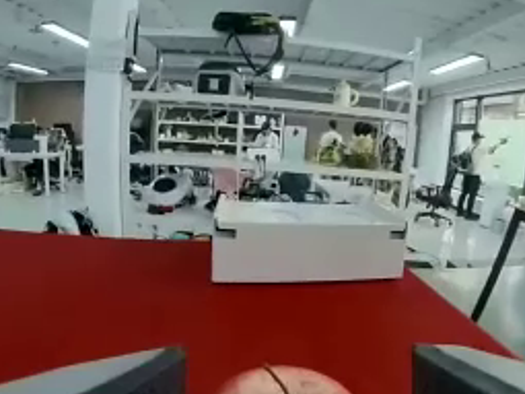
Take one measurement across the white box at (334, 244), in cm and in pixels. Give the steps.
Actual span ≈ 24.5 cm
Endpoints: (210, 241), (404, 246)
Span in pixels = sqrt((404 - 210)^2 + (246 - 241)^2) = 194 px
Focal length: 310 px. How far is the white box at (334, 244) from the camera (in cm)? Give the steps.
Distance from the camera = focal length * actual span / span in pixels = 310 * 24.5 / 194 = 39.1 cm
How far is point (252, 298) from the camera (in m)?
0.34
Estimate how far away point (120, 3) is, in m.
1.65
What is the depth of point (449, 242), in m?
3.92
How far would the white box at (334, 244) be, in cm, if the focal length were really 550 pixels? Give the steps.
Distance from the camera = focal length * actual span / span in pixels = 550 * 24.5 / 194 = 69.5 cm
